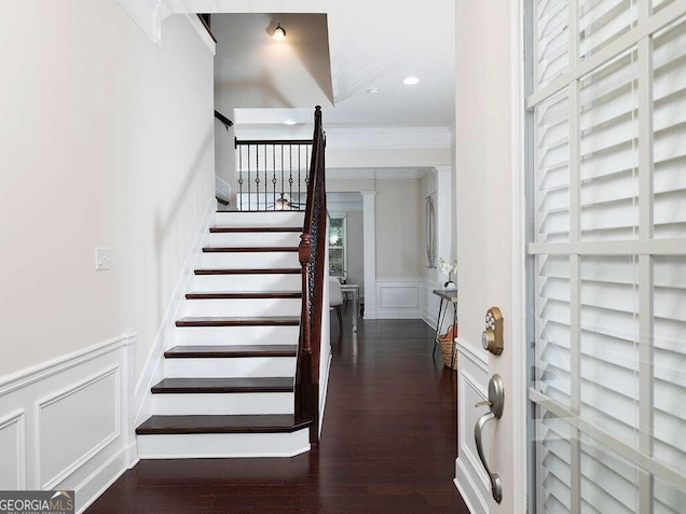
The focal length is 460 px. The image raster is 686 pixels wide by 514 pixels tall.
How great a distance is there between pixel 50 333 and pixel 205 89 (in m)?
2.93

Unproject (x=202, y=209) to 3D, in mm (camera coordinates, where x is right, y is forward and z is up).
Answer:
(-1281, 4180, 432)

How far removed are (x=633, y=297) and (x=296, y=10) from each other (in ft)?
10.4

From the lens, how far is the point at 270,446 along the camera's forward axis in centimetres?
262

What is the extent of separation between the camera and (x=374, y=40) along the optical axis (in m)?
3.61

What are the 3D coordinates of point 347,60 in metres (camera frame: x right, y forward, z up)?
(0.04, 3.99, 1.71)

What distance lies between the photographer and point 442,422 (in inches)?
123

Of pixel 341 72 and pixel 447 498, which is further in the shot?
pixel 341 72

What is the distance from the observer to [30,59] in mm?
1766

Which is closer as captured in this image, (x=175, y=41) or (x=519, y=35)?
(x=519, y=35)

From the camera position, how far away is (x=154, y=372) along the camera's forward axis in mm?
2898

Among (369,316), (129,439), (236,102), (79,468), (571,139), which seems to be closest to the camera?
(571,139)

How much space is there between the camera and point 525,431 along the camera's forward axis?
82 centimetres

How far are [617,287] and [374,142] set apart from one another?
19.6 ft

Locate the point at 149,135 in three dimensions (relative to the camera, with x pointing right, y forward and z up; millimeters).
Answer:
(-1211, 2872, 762)

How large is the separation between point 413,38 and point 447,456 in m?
2.99

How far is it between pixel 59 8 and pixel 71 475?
80.1 inches

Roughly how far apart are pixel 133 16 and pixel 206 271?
189cm

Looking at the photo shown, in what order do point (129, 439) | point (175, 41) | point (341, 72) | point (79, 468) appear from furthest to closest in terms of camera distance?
point (341, 72) > point (175, 41) > point (129, 439) > point (79, 468)

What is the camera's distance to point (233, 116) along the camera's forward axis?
557 cm

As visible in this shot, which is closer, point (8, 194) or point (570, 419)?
point (570, 419)

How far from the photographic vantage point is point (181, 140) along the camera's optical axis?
3509mm

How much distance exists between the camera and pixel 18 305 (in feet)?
5.52
